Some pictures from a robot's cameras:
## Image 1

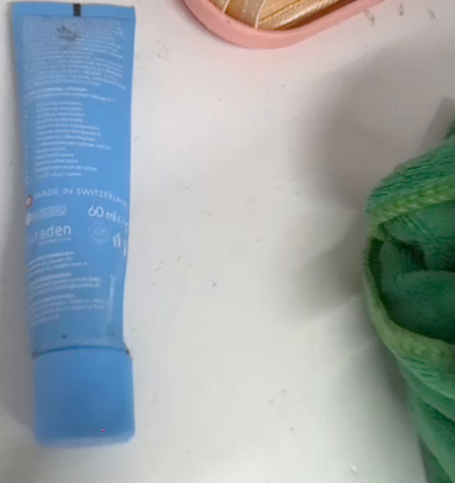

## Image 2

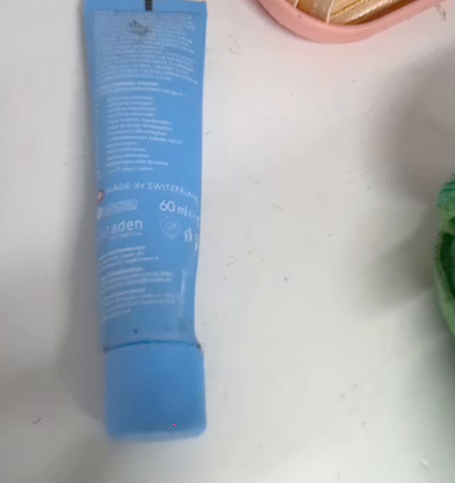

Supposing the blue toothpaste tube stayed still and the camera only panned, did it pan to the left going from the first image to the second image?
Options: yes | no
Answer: yes
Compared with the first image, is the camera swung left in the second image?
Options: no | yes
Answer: yes
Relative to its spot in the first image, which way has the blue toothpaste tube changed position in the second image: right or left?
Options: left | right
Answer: right
